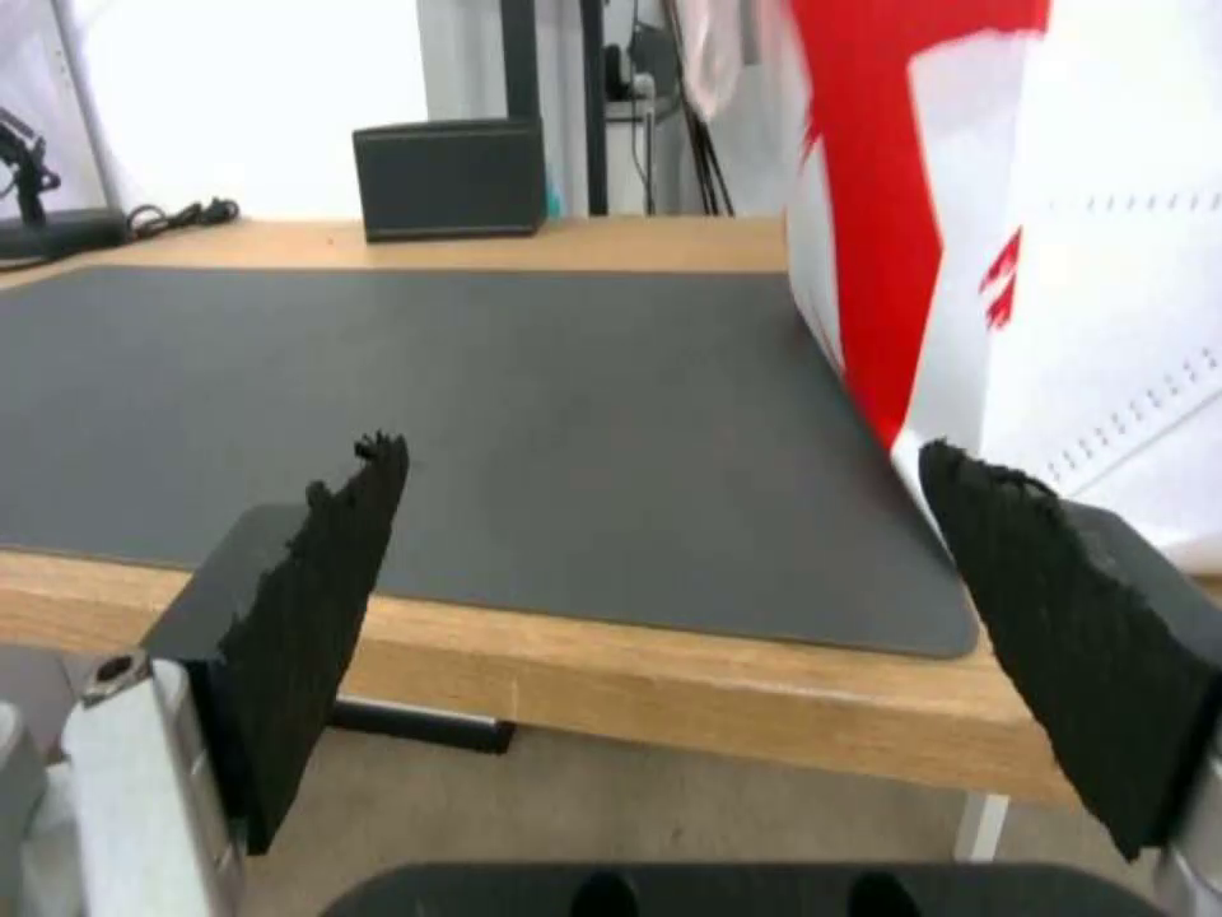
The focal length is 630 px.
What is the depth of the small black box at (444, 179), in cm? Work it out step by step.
Physical size ≈ 21.0 cm
Opposite edges: (360, 184), (544, 174)
Size in the image = √((544 − 360)² + (184 − 174)²) = 184 px
Depth = focal length × physical size / size in the image = 630 × 21.0 / 184 = 71.9 cm
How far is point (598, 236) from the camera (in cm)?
70.1
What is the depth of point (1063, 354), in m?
0.193
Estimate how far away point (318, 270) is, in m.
0.616
